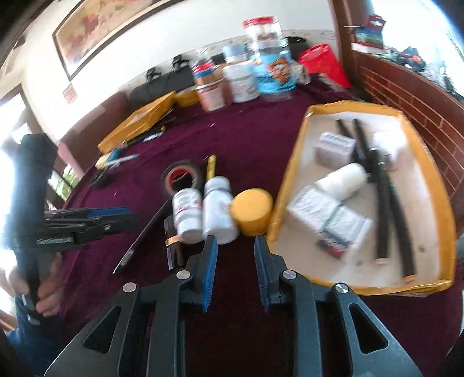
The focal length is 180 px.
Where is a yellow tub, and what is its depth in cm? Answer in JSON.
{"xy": [252, 212], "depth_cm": 16.9}
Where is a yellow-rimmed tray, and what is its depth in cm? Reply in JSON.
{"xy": [293, 162], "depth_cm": 18.7}
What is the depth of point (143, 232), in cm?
22.3
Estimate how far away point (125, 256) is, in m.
0.203
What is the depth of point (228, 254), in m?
0.181
